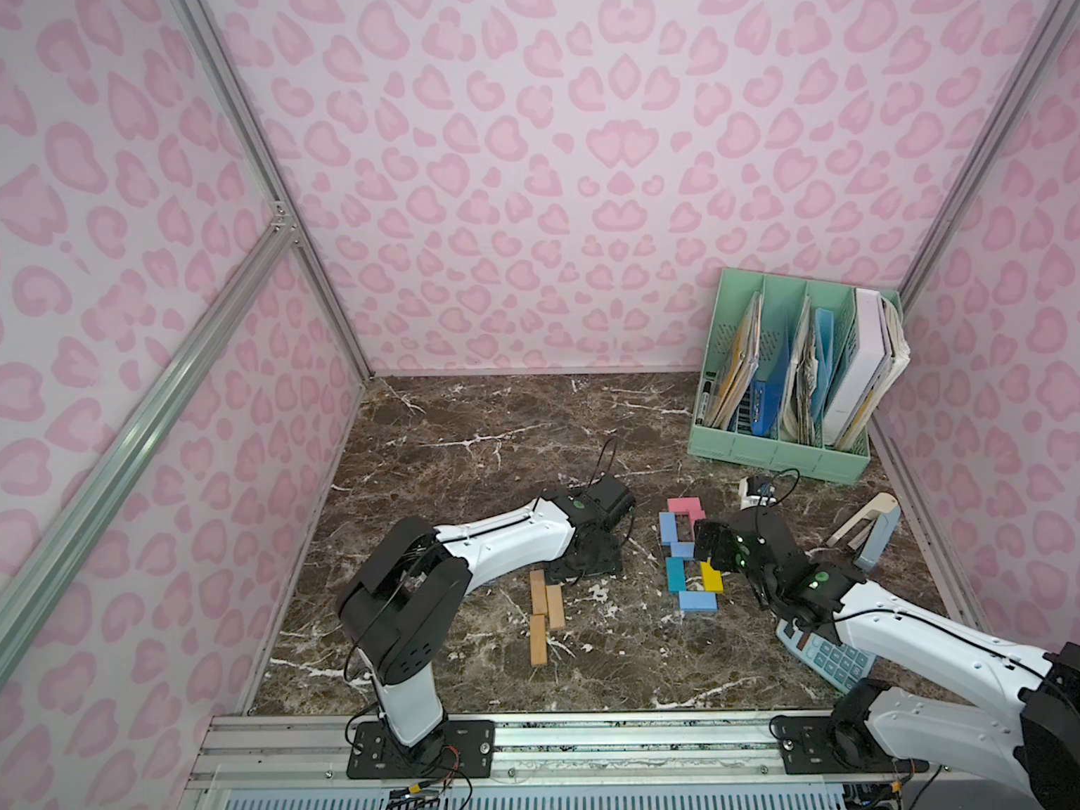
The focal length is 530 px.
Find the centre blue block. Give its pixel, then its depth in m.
(689, 600), 0.880 m
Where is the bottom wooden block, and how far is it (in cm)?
(538, 633), 85.2 cm
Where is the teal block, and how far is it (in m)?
(675, 567), 0.920 m
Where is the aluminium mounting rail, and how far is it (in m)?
(258, 751), 0.756 m
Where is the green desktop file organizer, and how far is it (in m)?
(792, 375), 0.940 m
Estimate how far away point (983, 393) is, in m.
0.930
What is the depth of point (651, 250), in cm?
104.5
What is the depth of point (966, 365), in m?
0.966
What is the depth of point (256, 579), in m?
0.891
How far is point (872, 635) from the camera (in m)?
0.550
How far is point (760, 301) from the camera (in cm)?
98.2
